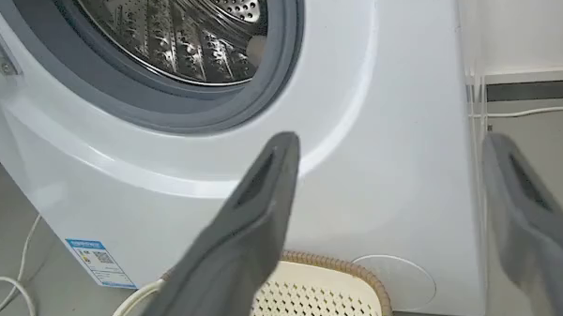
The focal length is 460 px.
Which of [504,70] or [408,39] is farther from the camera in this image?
[504,70]

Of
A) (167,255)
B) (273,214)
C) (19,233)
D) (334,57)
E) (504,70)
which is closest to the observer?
(273,214)

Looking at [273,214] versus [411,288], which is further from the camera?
[411,288]

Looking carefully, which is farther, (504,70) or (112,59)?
(504,70)

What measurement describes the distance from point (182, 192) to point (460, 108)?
1.173ft

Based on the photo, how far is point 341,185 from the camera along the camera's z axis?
48.4 centimetres

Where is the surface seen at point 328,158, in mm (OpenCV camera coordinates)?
(48, -1, 466)

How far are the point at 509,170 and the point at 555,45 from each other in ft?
2.930

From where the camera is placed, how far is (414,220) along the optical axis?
48.1 cm

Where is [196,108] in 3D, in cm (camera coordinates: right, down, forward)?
(-9.4, -5.8, 54.3)

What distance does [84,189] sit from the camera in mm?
658

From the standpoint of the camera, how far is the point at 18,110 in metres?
0.610

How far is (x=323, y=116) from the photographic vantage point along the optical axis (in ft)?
1.504

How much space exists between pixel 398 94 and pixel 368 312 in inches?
11.22

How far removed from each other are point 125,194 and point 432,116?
41.6 cm

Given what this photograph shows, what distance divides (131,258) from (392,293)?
386 mm

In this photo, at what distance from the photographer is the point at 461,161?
410 millimetres

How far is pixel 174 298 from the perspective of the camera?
0.074 meters

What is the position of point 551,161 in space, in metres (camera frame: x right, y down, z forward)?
(0.475, 0.010, 0.742)

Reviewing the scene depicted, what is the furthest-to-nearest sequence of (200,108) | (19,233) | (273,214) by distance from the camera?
(19,233), (200,108), (273,214)

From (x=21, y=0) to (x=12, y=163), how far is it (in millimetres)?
241

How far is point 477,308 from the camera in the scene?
547 millimetres

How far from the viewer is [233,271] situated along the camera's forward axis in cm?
7.8
